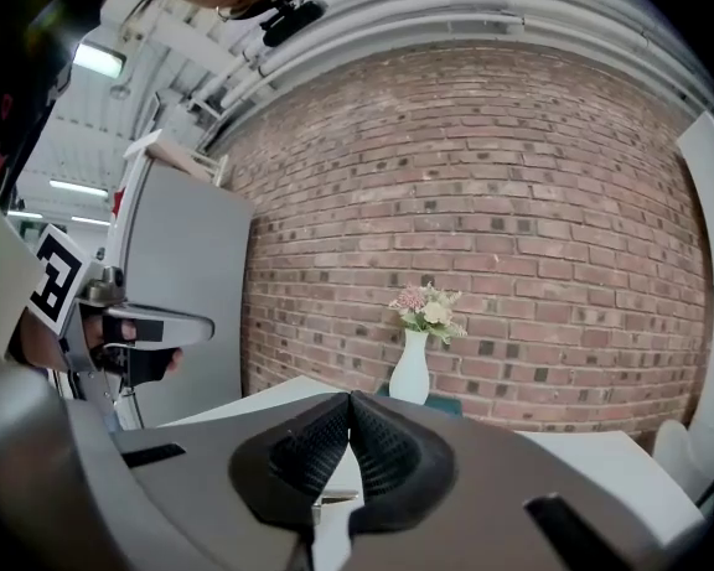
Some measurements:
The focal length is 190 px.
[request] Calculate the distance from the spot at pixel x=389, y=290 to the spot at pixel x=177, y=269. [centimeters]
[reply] 79.2
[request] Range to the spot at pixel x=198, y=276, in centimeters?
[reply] 62.9
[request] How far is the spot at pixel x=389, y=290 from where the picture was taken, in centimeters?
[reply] 60.1
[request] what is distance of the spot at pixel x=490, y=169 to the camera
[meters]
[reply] 0.497
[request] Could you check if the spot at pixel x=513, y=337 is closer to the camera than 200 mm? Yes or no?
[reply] no
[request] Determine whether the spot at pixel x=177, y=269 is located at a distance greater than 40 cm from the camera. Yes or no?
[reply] yes
